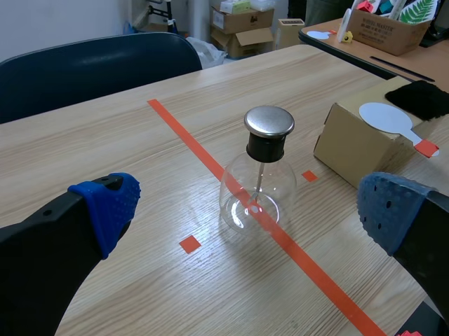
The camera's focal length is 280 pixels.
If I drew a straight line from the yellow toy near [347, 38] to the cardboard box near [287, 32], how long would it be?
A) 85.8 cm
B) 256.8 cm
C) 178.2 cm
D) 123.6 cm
D)
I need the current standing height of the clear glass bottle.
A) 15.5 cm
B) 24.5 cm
A)
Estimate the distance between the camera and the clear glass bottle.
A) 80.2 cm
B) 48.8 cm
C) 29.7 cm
C)
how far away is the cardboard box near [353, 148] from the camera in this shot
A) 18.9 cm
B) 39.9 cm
B)
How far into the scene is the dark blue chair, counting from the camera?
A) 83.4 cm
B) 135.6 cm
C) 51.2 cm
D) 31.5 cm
C)
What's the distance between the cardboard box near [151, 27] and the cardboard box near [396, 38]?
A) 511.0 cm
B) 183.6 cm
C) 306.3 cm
B)
